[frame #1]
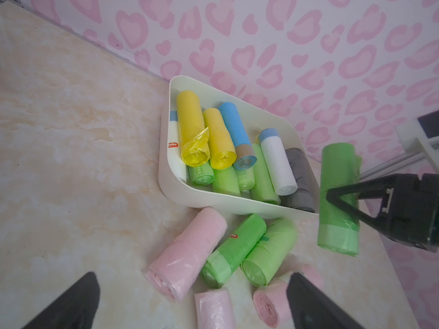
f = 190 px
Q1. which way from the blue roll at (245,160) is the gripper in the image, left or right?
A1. Left.

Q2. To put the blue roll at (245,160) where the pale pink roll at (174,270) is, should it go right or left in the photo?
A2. Left.

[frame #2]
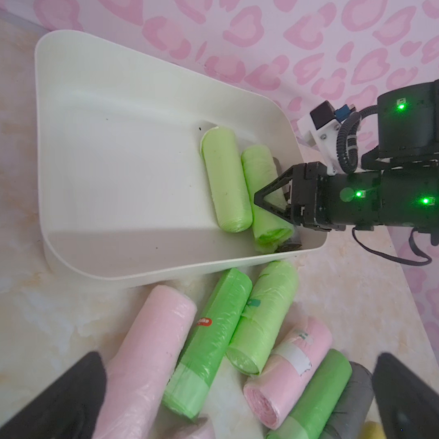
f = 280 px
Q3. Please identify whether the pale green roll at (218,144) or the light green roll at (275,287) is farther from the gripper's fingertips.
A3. The pale green roll.

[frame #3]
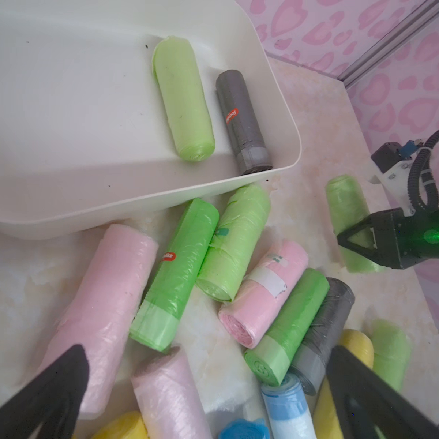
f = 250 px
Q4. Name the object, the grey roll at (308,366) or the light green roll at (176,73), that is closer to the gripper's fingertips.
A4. The grey roll.

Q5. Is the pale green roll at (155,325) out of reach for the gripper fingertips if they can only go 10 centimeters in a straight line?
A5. Yep.

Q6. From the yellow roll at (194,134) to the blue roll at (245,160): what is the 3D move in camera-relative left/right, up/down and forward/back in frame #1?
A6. Right 9.9 centimeters; down 4.0 centimeters; forward 3.9 centimeters.

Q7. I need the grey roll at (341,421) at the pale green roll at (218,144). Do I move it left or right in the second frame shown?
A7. Left.

